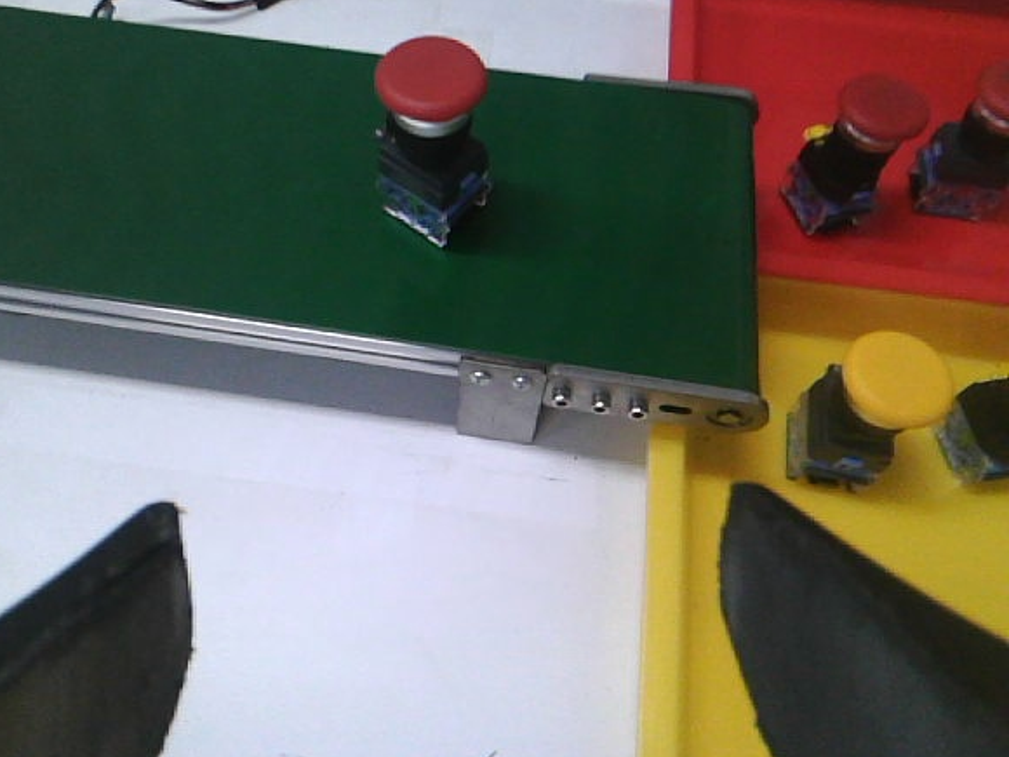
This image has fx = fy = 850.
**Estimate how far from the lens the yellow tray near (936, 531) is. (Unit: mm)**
352 mm

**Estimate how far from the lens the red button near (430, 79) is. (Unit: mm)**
293 mm

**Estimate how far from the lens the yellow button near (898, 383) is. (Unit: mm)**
301 mm

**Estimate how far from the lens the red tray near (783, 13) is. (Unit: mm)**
514 mm

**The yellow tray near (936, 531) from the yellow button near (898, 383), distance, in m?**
0.091 m

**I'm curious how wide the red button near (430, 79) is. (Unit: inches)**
1.5 in

